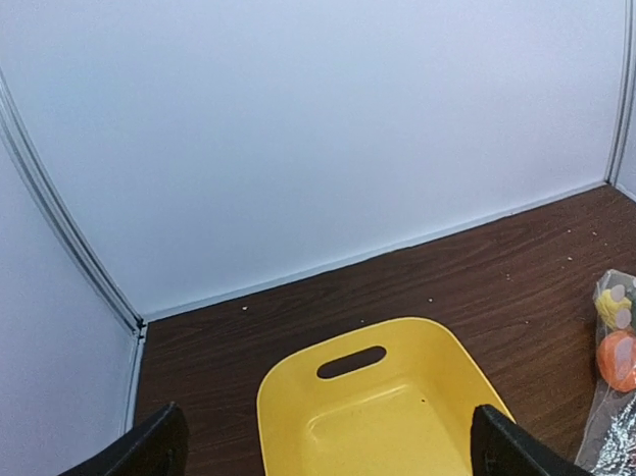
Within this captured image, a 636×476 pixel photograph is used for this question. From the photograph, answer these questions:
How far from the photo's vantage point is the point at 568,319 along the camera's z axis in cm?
40.7

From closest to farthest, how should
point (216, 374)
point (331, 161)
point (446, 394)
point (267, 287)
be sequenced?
point (446, 394)
point (216, 374)
point (331, 161)
point (267, 287)

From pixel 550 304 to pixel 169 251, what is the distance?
2.068 feet

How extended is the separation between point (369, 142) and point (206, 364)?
1.417 ft

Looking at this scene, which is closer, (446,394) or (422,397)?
(446,394)

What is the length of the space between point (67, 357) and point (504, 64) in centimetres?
84.8

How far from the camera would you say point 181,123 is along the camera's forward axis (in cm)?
45.1

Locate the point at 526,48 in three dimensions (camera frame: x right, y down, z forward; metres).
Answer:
(0.367, -0.343, 0.471)

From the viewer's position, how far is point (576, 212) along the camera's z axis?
589 millimetres

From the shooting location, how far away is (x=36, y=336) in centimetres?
34.5

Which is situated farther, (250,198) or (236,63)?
(250,198)

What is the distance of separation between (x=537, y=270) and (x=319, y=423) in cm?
42.6

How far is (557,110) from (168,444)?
0.776 meters

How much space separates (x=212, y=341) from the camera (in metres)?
0.525

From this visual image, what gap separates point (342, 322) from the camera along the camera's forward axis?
1.667ft

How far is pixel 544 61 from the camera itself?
1.607 feet

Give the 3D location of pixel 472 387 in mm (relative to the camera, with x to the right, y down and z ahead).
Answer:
(150, 145, 288)

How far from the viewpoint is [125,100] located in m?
0.411

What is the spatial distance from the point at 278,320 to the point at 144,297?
0.908 ft

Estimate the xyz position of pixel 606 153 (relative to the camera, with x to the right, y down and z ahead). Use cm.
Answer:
(72.0, -22.1, 63.1)

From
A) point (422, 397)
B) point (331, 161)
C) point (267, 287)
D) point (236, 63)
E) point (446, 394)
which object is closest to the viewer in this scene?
point (446, 394)

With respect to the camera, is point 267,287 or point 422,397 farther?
point 267,287

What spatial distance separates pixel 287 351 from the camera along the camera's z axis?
1.592ft
